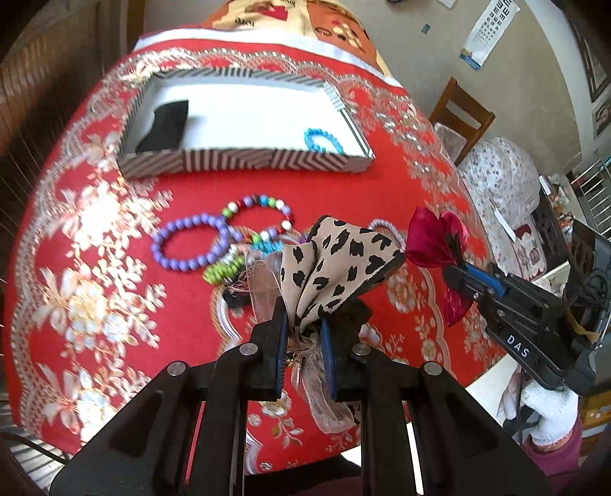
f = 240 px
Q: Which has the lower depth value, the spot at (270, 364) or the spot at (127, 196)? Answer in a sentence.
A: Of the spot at (127, 196) and the spot at (270, 364), the one nearer the lens is the spot at (270, 364).
Q: Is the spot at (291, 229) less than 18 centimetres out from the lens? True or false?
A: false
Q: How far does the spot at (296, 105) lie from the point of view of this shot in cm? Answer in a sentence.
A: The spot at (296, 105) has a depth from the camera of 35.4 centimetres.
Q: Which lies at the greater depth: the spot at (429, 293) or the spot at (445, 90)? Answer in a sentence.
A: Measured from the camera, the farther of the spot at (429, 293) and the spot at (445, 90) is the spot at (445, 90).
